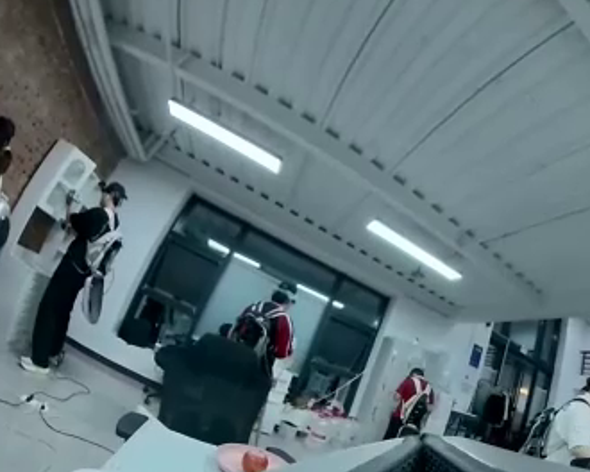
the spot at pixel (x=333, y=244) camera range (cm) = 428
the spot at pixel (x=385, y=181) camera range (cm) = 246
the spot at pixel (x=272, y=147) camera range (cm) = 312
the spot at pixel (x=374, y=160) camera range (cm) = 246
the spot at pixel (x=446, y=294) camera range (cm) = 407
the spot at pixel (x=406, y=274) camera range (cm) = 416
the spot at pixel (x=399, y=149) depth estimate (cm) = 219
